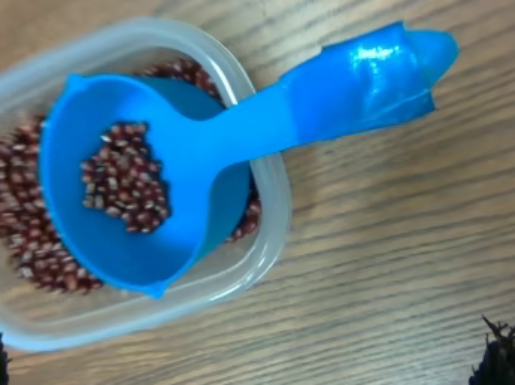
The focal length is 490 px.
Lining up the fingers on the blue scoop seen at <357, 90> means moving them 31 millimeters right and 40 millimeters up.
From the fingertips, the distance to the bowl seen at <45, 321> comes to 164 millimeters.
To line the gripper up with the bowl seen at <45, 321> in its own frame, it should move 94 millimeters left and 80 millimeters down.
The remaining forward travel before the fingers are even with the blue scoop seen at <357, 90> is 62 millimeters.
